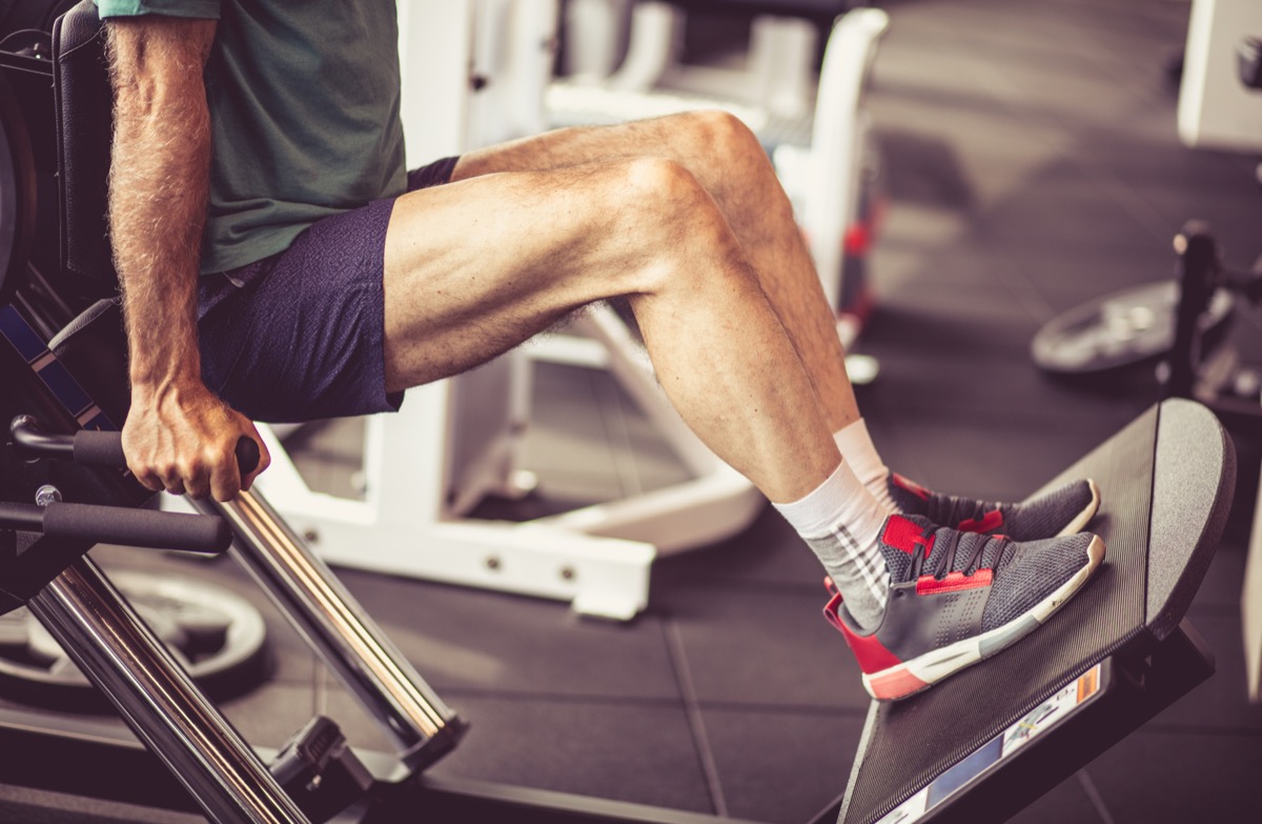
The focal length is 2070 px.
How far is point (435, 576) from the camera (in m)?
3.094
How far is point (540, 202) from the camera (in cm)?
198.5
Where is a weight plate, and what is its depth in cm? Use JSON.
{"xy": [1118, 328], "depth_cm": 417.6}
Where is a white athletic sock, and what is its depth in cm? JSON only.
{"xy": [846, 540], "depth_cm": 204.0}
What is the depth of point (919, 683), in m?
2.077
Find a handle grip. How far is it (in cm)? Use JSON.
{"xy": [137, 528], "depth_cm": 187.0}
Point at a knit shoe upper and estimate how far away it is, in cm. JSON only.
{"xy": [958, 599], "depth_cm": 203.7}
